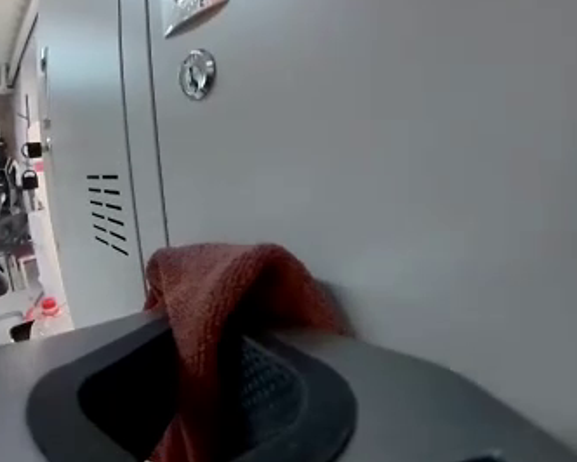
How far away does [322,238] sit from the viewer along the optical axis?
8.9 centimetres

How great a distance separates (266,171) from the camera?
91mm

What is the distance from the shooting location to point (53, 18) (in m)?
0.155

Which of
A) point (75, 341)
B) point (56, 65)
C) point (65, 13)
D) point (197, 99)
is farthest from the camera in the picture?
point (56, 65)

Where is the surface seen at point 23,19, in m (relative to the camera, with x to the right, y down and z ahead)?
(-2.557, -2.109, 1.186)

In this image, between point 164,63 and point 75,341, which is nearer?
point 75,341

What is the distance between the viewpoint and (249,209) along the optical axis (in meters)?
0.100

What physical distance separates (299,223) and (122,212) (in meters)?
0.129

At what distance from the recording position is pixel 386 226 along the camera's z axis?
0.258 ft

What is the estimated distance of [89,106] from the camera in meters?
0.145

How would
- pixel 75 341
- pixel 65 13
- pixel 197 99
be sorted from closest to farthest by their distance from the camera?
pixel 75 341 < pixel 197 99 < pixel 65 13

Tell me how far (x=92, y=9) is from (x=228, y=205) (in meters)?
0.191

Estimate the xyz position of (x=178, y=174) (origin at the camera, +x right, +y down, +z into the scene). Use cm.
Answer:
(-5.1, -2.6, 11.4)

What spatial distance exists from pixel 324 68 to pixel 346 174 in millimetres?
32

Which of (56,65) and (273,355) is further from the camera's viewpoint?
(56,65)

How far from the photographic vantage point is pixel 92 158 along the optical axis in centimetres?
16.0

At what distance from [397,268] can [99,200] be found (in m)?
0.200

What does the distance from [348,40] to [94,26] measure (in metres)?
0.188

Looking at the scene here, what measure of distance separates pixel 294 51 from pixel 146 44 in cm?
8.8

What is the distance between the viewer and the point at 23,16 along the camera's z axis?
3.902 ft

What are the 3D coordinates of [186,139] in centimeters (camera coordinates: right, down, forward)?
(-4.4, -4.0, 10.5)

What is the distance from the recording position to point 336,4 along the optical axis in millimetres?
62
